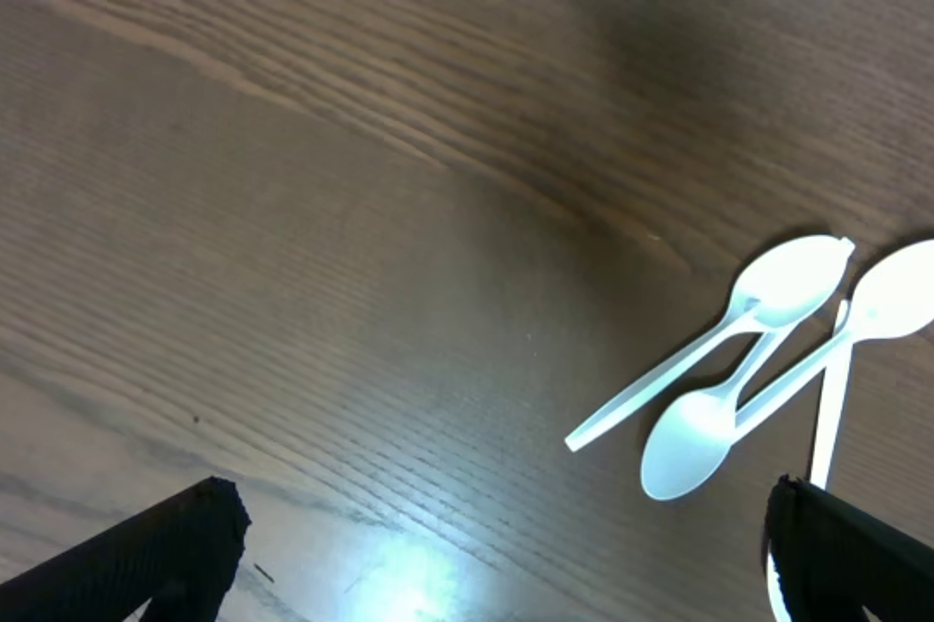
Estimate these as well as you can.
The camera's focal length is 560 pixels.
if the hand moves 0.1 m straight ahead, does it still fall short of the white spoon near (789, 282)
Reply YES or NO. YES.
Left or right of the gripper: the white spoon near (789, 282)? Right.
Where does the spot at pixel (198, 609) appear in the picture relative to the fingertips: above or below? Below.
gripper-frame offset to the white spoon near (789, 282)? Right: 0.150 m, then down: 0.041 m, then forward: 0.195 m.
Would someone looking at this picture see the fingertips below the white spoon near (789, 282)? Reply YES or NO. YES.
